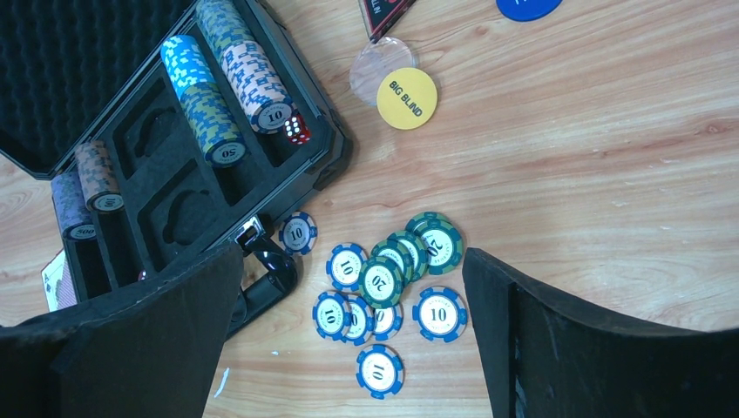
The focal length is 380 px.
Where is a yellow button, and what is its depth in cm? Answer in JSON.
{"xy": [406, 93], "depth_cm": 29.2}
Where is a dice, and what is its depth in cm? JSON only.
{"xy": [296, 128], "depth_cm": 29.0}
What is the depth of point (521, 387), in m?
0.092
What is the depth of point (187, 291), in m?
0.105
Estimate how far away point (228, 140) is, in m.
0.299
